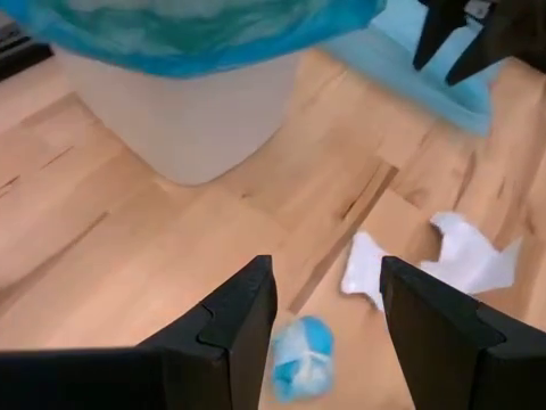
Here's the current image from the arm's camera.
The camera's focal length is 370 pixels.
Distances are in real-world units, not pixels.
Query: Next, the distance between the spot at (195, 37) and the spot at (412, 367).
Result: 19.1 cm.
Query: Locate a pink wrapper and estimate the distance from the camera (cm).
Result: I don't see the pink wrapper anywhere in the frame.
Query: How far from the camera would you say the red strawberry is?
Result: I can't see the red strawberry here.
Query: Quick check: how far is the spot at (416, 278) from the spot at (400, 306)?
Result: 0.8 cm.
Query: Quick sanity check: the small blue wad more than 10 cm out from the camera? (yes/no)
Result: Yes.
